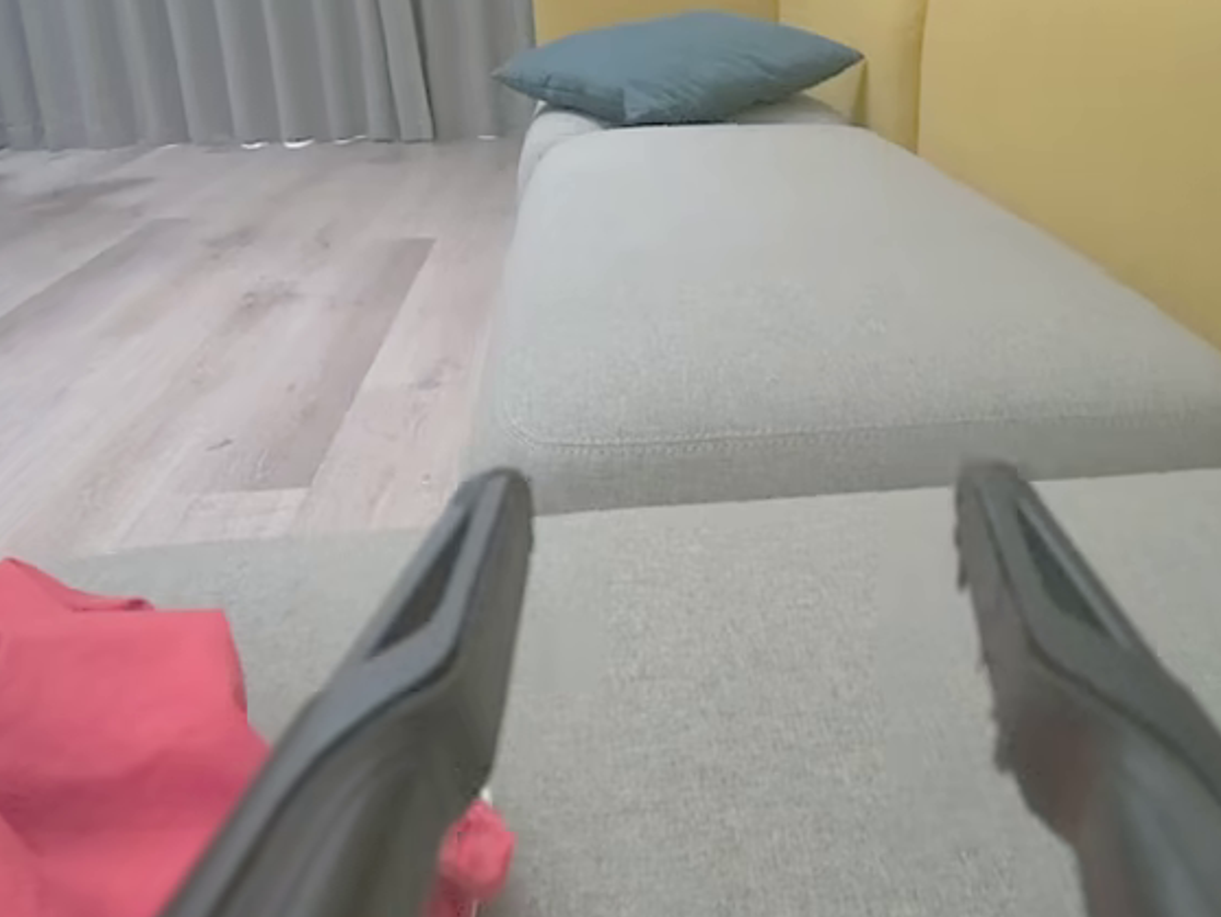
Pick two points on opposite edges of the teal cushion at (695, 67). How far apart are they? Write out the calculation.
Real size ≈ 54.7 cm
Endpoints: (525, 96), (838, 43)
Size in pixels = sqrt((838 - 525)^2 + (96 - 43)^2) = 317 px
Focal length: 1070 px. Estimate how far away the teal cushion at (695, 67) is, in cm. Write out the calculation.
Distance = focal length * real size / size in pixels = 1070 * 54.7 / 317 = 184.6 cm
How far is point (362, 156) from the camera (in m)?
3.357
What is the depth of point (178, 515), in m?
1.250
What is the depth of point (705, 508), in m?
0.521
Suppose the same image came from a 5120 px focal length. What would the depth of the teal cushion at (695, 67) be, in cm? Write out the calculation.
Distance = focal length * real size / size in pixels = 5120 * 54.7 / 317 = 883.5 cm
